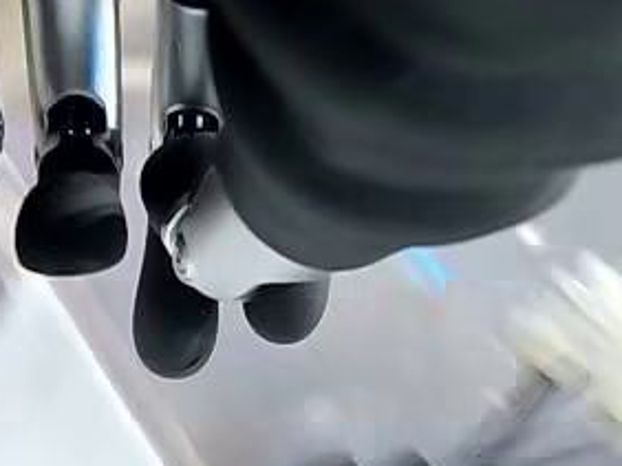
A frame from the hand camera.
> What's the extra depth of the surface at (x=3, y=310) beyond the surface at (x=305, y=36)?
The surface at (x=3, y=310) is 2.9 inches farther back.
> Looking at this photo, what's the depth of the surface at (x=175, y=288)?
It's about 5.1 inches away.
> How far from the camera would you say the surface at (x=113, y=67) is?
6.0 inches, roughly.
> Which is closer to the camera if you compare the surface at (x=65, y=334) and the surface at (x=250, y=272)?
It looks like the surface at (x=250, y=272) is nearer.
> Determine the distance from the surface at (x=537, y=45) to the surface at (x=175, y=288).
roughly 3.5 inches
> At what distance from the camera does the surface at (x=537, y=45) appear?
About 2.2 inches.
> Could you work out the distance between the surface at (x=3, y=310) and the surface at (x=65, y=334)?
Close to 1.4 inches.
